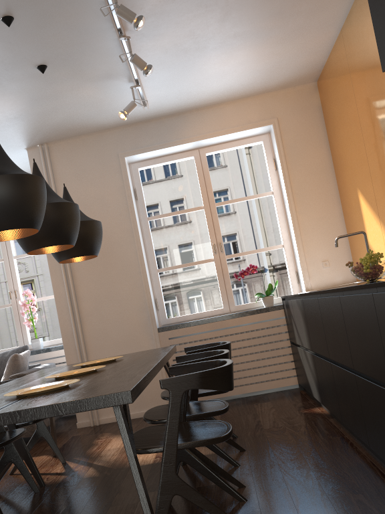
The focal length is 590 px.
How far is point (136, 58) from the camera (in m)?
3.857
